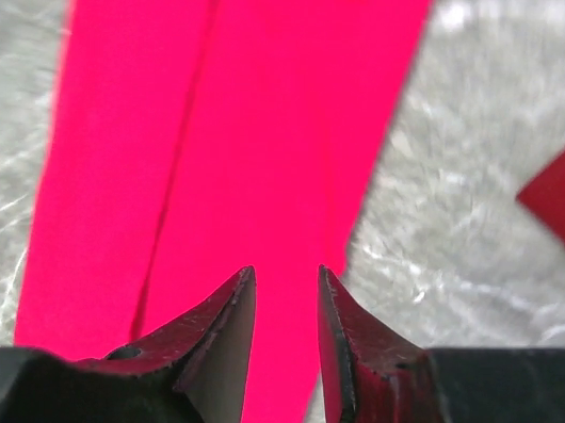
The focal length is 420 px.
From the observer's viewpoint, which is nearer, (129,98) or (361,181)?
(361,181)

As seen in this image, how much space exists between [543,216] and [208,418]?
0.830ft

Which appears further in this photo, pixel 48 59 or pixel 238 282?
pixel 48 59

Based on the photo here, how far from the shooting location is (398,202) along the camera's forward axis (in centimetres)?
28.4

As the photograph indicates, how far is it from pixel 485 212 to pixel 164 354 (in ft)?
0.83

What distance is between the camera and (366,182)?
284 millimetres

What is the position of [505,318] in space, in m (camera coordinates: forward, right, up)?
(0.275, 0.152, -0.072)

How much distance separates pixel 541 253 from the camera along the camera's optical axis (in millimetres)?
266

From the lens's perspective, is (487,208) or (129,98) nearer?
(487,208)

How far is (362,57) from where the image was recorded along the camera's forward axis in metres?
0.28

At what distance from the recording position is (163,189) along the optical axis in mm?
319

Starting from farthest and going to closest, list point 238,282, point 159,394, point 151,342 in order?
point 238,282 → point 151,342 → point 159,394

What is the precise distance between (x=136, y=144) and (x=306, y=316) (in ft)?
0.59

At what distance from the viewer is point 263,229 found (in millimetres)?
305

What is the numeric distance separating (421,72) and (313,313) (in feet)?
0.59

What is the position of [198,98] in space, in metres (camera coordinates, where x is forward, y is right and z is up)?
(0.304, -0.059, 0.080)

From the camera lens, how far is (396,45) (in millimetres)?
271

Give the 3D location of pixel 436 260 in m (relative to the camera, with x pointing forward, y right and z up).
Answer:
(0.282, 0.105, -0.034)

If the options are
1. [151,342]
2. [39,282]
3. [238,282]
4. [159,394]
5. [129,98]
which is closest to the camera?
[159,394]

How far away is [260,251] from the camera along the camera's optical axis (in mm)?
307

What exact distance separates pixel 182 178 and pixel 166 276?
77 mm

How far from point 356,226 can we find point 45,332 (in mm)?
274

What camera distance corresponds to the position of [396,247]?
0.29 m
